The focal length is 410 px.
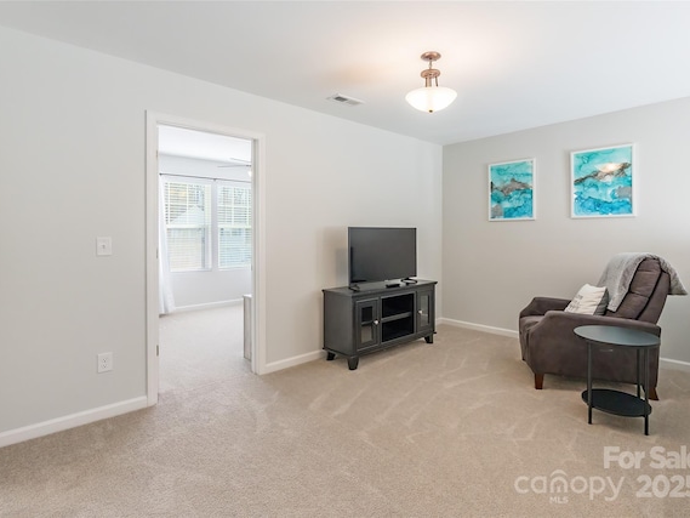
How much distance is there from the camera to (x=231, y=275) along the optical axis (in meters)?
7.26

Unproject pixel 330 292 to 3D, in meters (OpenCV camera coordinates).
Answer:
(-0.14, 0.33, 3.92)

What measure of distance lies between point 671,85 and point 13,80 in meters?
4.71

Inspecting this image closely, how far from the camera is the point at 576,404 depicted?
9.65ft

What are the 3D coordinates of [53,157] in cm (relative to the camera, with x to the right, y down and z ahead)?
(-182, -64, 252)

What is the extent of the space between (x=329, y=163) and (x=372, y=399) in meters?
2.31

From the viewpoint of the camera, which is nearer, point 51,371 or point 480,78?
point 51,371

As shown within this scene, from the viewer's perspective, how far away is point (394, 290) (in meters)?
4.08

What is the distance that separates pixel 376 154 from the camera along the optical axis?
4617 mm

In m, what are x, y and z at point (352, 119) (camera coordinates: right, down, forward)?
(0.07, -1.45, 4.24)

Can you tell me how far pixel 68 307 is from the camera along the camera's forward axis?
8.54 ft

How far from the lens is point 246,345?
13.2ft

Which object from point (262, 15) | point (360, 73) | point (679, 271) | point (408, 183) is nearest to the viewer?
point (262, 15)

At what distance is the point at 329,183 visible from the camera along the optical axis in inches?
162

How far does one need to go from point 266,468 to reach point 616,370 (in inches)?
103

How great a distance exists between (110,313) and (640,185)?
4661 mm

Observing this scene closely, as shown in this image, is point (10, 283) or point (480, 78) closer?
point (10, 283)

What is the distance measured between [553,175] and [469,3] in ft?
9.36

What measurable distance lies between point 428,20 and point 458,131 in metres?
2.59

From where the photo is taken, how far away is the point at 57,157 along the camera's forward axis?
2.54 meters

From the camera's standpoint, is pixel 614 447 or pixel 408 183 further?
pixel 408 183

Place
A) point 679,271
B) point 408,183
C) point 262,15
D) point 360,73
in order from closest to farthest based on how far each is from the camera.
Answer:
1. point 262,15
2. point 360,73
3. point 679,271
4. point 408,183

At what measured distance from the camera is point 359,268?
4000 millimetres
